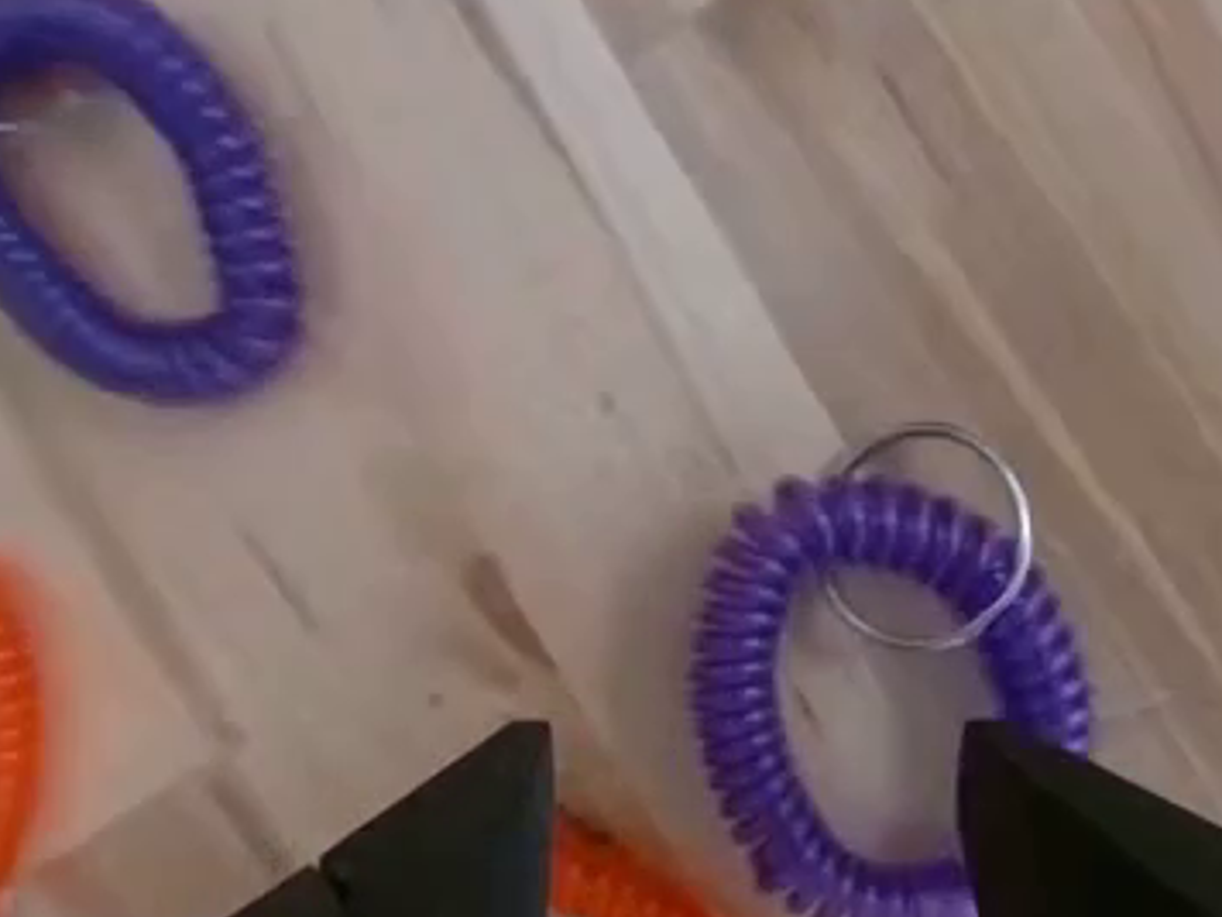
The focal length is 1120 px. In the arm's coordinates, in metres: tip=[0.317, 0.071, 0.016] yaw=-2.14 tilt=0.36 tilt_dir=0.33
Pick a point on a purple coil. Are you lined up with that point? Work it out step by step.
Purple coil: at (880, 523)
Where the gripper would land: (812, 704)
Gap right in the picture: about 0.008 m
Gap up in the picture: about 0.021 m
Picture right, in the arm's axes = (cos(yaw), sin(yaw)) = (cos(-2.14), sin(-2.14)) = (-0.539, -0.842)
Picture up, in the arm's axes = (-sin(yaw), cos(yaw)) = (0.842, -0.539)
Move = gap right * picture right + gap up * picture up = 0.008 * (-0.539, -0.842) + 0.021 * (0.842, -0.539) = (0.013, -0.018) m
Goal = tip + move = (0.317, 0.071) + (0.013, -0.018) = (0.330, 0.053) m
Length of the move = sqrt(0.013^2 + (-0.018)^2) = 0.022 m
Lined up (within 0.02 m)? 0.022 >= 0.02, so no
